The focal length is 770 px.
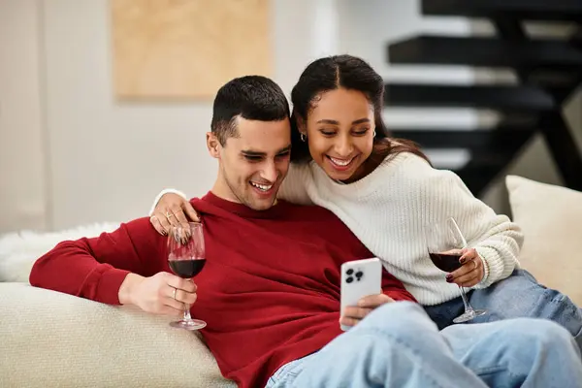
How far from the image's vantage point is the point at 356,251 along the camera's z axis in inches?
81.0

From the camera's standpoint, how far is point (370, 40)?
4.95m

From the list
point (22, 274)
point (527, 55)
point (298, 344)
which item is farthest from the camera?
point (527, 55)

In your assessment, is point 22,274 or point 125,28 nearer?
point 22,274

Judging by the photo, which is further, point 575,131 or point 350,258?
point 575,131

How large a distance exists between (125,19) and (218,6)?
56 cm

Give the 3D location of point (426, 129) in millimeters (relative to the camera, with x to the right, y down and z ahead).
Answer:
(780, -372, 4445)

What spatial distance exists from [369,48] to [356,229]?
3.09 meters

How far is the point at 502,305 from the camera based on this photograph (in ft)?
6.31

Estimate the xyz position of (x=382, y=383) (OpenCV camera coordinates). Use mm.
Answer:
(170, 352, 1431)

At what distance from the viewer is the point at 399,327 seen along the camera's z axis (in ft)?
4.59

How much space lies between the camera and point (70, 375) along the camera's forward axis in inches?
69.7

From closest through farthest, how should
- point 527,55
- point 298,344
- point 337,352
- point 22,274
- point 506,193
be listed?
point 337,352 → point 298,344 → point 22,274 → point 527,55 → point 506,193

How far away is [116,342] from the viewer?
1814 mm

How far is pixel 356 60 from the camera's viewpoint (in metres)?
2.02

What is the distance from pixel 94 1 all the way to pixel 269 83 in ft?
9.15

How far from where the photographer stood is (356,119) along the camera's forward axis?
1955 millimetres

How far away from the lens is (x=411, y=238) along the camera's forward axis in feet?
6.56

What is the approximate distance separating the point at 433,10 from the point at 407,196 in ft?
6.33

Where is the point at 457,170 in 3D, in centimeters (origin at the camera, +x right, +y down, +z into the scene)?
(102, -15, 473)

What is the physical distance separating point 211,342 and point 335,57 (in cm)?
80

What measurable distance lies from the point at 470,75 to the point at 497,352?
13.0ft

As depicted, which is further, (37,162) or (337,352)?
(37,162)
